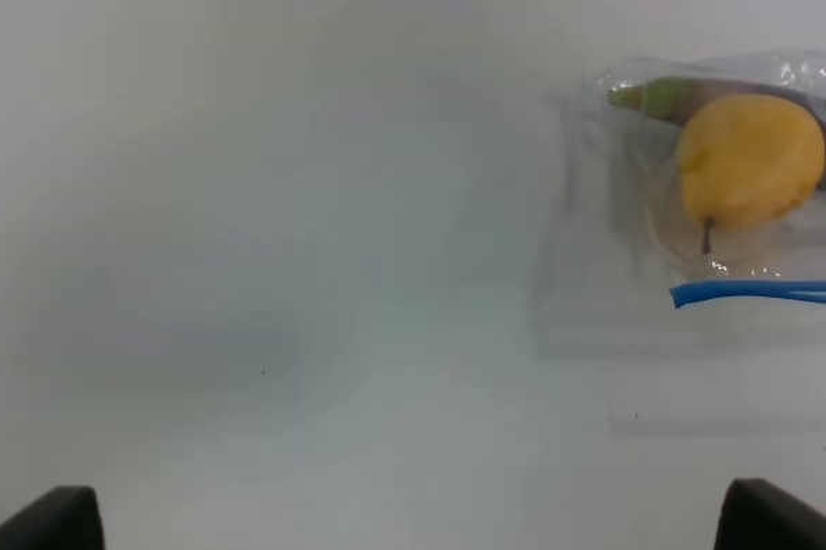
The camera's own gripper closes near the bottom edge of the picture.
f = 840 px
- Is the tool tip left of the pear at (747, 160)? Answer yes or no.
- Yes
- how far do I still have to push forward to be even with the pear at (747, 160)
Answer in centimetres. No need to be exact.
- 35 cm
